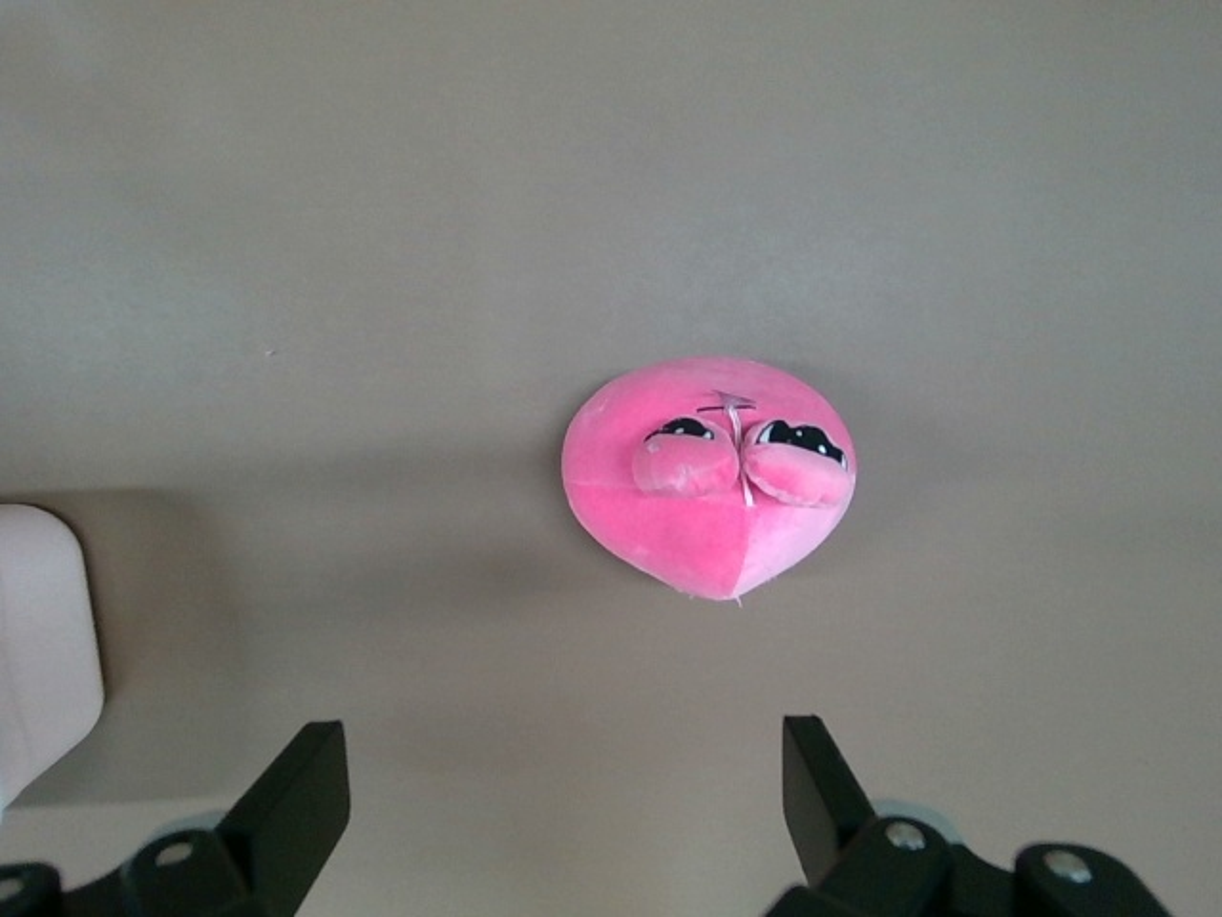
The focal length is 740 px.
the toy at pixel column 711, row 467 width, estimated: 0.168 metres
the toy at pixel column 711, row 467 distance from viewpoint: 0.351 metres
